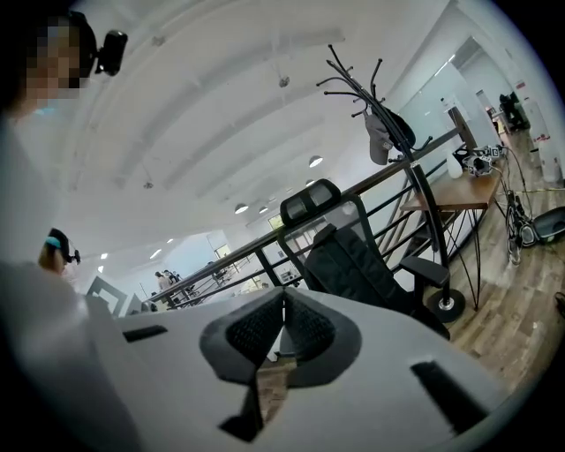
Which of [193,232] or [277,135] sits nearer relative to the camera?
[277,135]

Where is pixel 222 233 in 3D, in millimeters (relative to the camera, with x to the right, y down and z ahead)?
(-2895, 539, 5927)

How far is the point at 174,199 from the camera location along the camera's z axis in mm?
3409

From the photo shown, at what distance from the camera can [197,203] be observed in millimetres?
4216

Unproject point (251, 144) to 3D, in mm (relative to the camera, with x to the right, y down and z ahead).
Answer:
(-937, -2205, 3394)

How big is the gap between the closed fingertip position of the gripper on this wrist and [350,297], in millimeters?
366

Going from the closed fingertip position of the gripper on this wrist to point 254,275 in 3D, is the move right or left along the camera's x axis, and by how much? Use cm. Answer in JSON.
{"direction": "left", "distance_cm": 22.4}

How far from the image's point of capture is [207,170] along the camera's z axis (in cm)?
334.8

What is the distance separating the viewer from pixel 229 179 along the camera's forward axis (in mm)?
4182

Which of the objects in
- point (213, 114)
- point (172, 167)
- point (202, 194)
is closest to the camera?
point (213, 114)

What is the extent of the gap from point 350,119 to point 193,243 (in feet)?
25.289

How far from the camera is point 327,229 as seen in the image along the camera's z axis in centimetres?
42.6

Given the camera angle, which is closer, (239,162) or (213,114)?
(213,114)

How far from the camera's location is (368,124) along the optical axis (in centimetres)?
50.4

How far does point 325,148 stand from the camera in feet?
14.946

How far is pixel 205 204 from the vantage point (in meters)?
4.476

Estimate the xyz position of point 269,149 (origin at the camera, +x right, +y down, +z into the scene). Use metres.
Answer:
(-0.464, -2.316, 3.921)

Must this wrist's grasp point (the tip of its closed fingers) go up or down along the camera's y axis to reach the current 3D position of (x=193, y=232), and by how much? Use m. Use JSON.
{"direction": "down", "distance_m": 0.406}

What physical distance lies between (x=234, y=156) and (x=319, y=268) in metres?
4.002

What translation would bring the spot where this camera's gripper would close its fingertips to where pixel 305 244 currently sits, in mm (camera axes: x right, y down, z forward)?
(129, 76, 628)

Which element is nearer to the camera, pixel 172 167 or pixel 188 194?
pixel 172 167

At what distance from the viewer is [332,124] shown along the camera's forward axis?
356.0cm

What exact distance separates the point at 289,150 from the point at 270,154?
70.2 cm

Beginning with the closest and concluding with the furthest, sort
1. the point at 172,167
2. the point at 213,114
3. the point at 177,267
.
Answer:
the point at 213,114 < the point at 172,167 < the point at 177,267

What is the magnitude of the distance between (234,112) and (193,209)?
11.838 ft

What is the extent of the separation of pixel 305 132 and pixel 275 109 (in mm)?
1467

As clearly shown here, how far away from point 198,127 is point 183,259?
18.440ft
